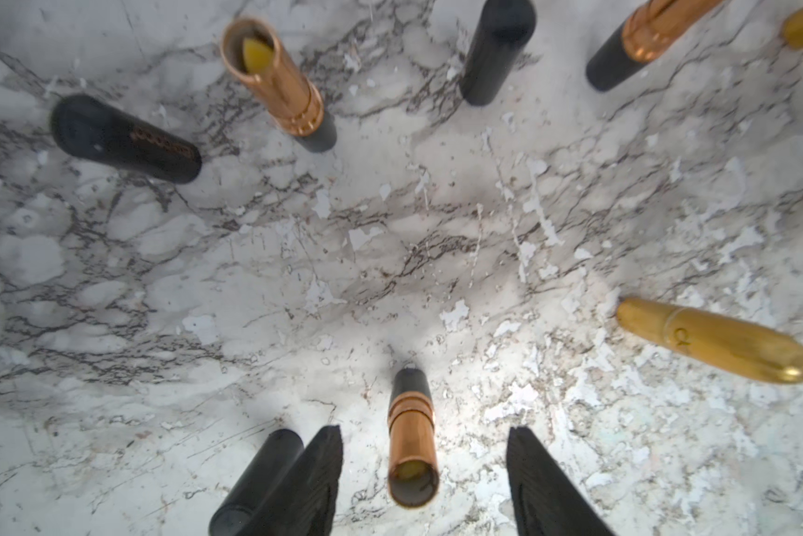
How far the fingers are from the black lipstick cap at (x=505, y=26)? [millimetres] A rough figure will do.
About 132 mm
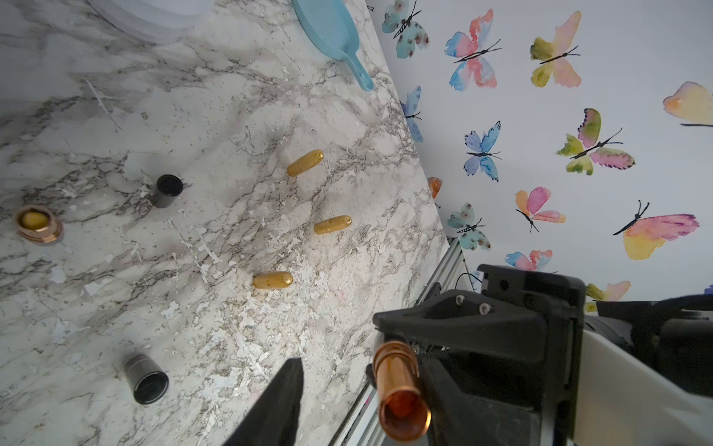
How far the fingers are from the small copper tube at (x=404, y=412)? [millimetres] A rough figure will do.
About 22 mm
